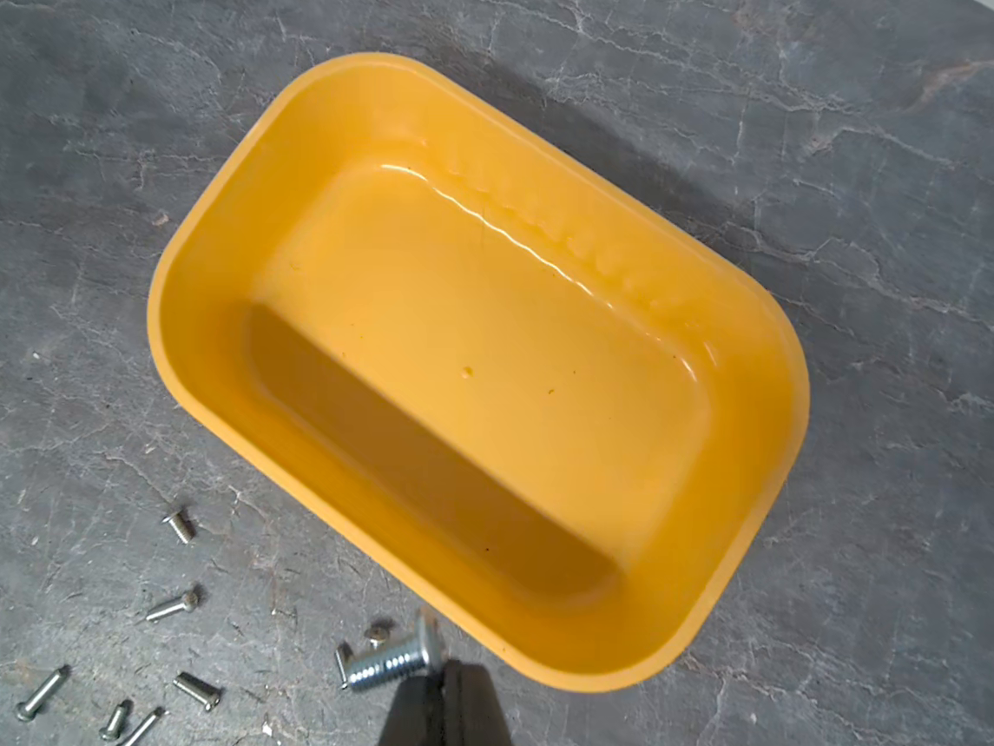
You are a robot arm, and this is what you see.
Question: Next: overall length of the yellow storage box. A rough figure will do.
Answer: Around 247 mm long.

Question: Need depth of the screw from the camera. A rough figure will do.
Answer: Maybe 259 mm.

Question: 300 mm: is the yellow storage box wider than that?
Answer: nope

